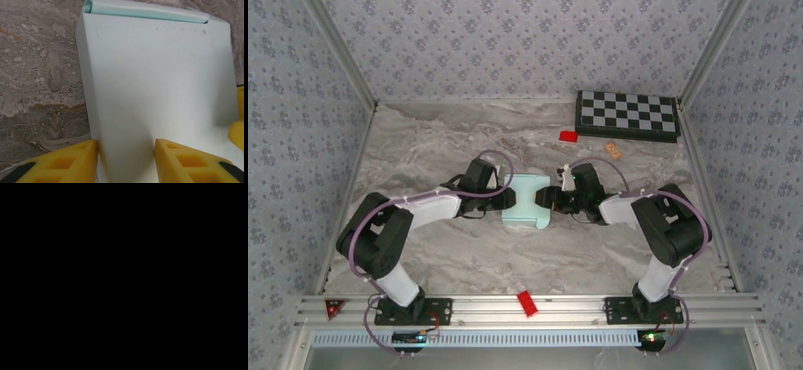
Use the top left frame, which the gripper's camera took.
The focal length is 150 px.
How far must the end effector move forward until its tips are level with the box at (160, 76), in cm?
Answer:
about 2.6 centimeters
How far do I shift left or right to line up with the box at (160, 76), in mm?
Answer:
right by 23 millimeters
